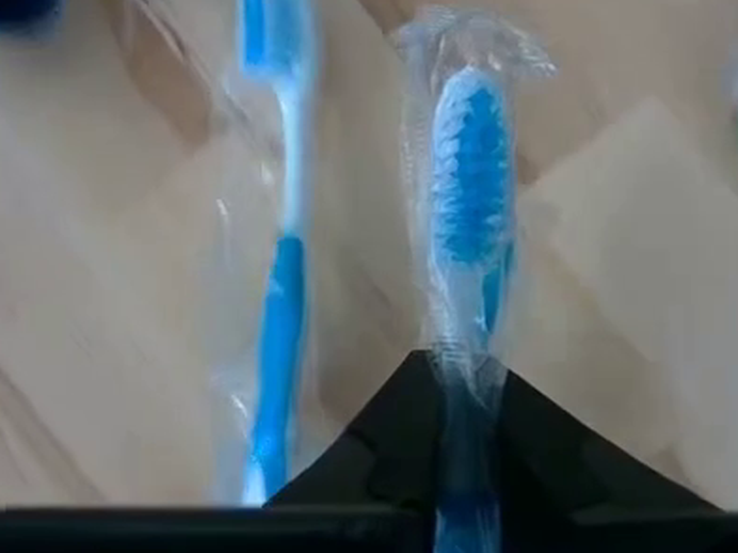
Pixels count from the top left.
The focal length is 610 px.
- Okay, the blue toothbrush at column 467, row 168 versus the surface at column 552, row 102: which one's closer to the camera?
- Should be the blue toothbrush at column 467, row 168.
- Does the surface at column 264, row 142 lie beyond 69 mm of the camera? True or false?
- True.
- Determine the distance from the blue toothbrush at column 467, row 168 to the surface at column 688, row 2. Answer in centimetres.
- Straight line: 8.4 cm.
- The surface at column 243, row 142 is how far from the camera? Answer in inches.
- Looks like 6.0 in.
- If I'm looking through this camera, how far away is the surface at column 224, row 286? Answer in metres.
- That's 0.152 m.
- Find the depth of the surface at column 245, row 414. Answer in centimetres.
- 14.9 cm, roughly.
